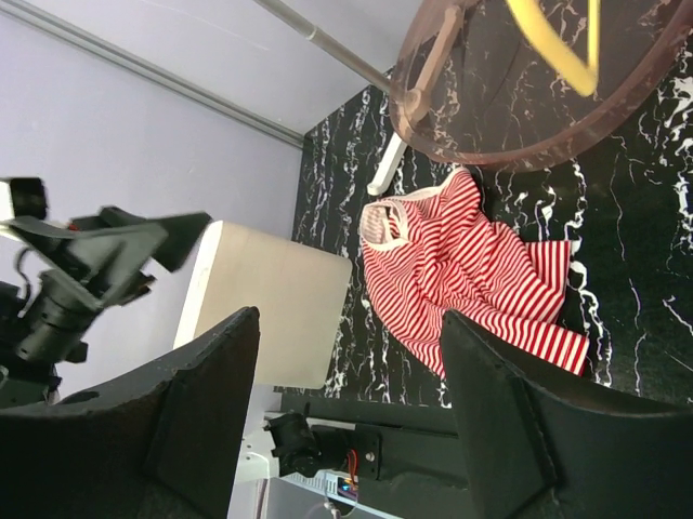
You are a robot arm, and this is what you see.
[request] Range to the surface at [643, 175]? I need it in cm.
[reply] 47.1 cm or so.
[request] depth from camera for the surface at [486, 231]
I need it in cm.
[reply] About 59.0 cm from the camera.
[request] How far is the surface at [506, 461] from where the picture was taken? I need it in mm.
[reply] Around 85 mm.
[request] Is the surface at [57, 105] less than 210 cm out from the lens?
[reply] yes
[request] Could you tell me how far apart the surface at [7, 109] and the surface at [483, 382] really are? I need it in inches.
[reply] Straight line: 40.9 in.
